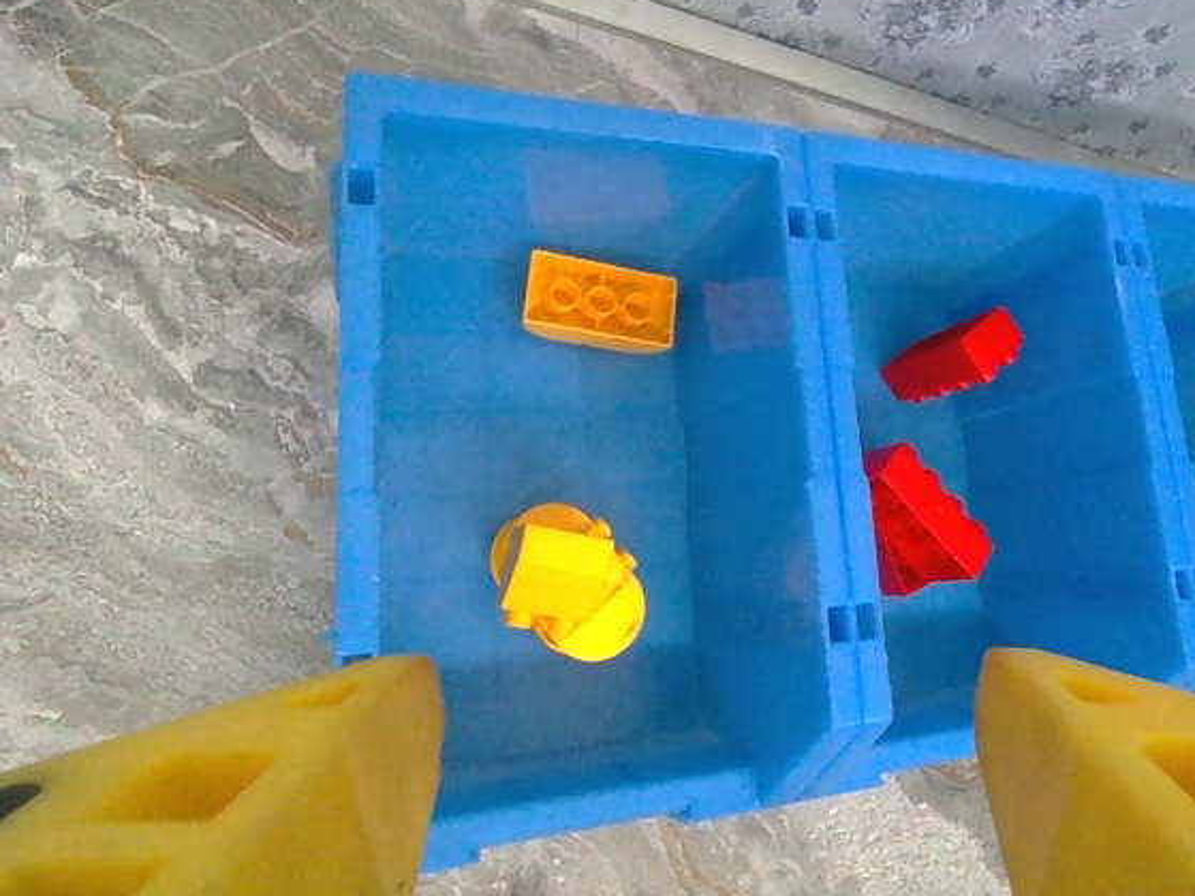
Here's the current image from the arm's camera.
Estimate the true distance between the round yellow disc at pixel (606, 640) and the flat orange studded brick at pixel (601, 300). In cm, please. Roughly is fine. Approximately 14 centimeters.
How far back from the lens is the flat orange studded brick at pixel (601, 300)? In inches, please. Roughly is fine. I'd say 14 inches.
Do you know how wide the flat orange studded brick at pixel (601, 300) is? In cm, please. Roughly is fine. Around 4 centimeters, I'd say.
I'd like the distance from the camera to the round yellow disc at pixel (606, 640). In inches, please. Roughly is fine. It's about 12 inches away.
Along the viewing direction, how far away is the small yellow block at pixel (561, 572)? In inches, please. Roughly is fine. I'd estimate 11 inches.
